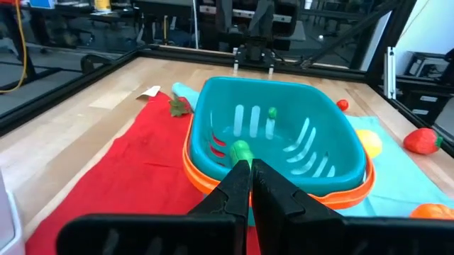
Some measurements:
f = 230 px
1. Someone directly in front of the camera, looking back at it, wants to face the small teal plastic basket at pixel column 303, row 140. Should they turn left or right?
left
2. If the wrist turned the camera toward the red cloth at pixel column 136, row 183, would it be turning right or left?
left
3. If a marble started at the red cloth at pixel column 136, row 183 and rolled straight toward the left edge of the photo, would it cross the photo's centre line?
no
